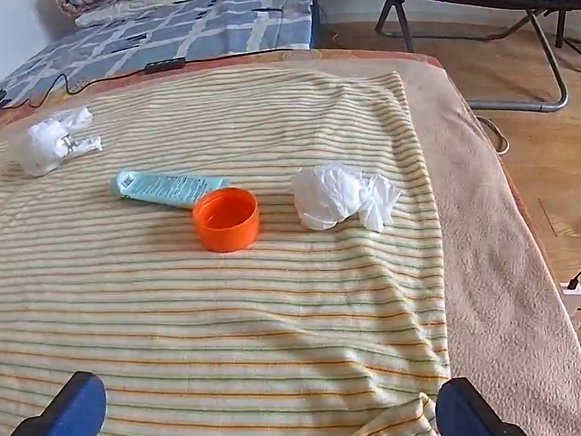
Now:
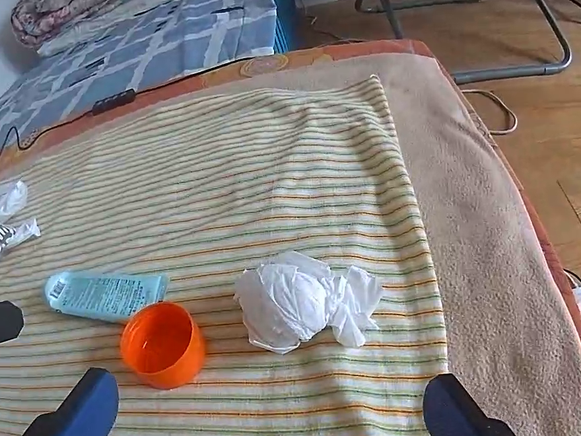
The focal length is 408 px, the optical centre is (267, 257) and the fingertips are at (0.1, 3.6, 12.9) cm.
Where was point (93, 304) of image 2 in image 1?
[161, 192]
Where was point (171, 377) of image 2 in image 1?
[231, 242]
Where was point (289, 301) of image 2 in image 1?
[335, 185]
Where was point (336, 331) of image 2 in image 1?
[364, 215]
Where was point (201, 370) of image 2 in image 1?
[254, 241]
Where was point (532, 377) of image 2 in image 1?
[505, 269]
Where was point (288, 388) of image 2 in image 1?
[324, 254]
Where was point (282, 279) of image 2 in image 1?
[330, 172]
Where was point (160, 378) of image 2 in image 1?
[223, 240]
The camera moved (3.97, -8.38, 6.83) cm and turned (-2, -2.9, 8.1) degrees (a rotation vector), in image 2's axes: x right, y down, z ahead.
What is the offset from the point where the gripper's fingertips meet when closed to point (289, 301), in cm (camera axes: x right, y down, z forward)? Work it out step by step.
Same point in image 1: (335, 185)
Lens distortion: small
Corrected for the turn = (335, 185) rotated by (2, 2.9, -8.1) degrees = (345, 159)
Disparity in y = 159 - 301 = -142 px
Pixels from centre = 159 - 257 = -98 px
Depth = (focal length * move down - pixels from centre * move ahead) / disparity = (408 * (-8.38) - (-98) * 6.83) / (-142) = (-3419.04 - (-669.34)) / (-142) = -2749.7 / (-142) = 19.4 cm
Right of the camera = (x - centre x) * depth / focal length = (289 - 267) * 19.4 / 408 = 1.0 cm
Down from the camera = (y - centre y) * depth / focal length = (301 - 257) * 19.4 / 408 = 2.1 cm
From the fingertips = (right, down, depth) - fingertips = (1.0, 2.1, 19.4) - (0.1, 3.6, 12.9) = (0.9, -1.5, 6.5) cm
Between the fingers? no
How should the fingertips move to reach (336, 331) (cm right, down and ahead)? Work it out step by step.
Same point in image 1: (364, 215)
Lens distortion: small
Corrected for the turn = (364, 215) rotated by (2, 2.9, -8.1) degrees = (378, 185)
Disparity in y = 185 - 331 = -146 px
Pixels from centre = 185 - 257 = -72 px
Depth = (focal length * move down - pixels from centre * move ahead) / disparity = (408 * (-8.38) - (-72) * 6.83) / (-146) = (-3419.04 - (-491.76)) / (-146) = -2927.28 / (-146) = 20.0 cm
Right of the camera = (x - centre x) * depth / focal length = (336 - 267) * 20.0 / 408 = 3.4 cm
Down from the camera = (y - centre y) * depth / focal length = (331 - 257) * 20.0 / 408 = 3.6 cm
From the fingertips = (right, down, depth) - fingertips = (3.4, 3.6, 20.0) - (0.1, 3.6, 12.9) = (3.3, 0.0, 7.1) cm
Between the fingers? no
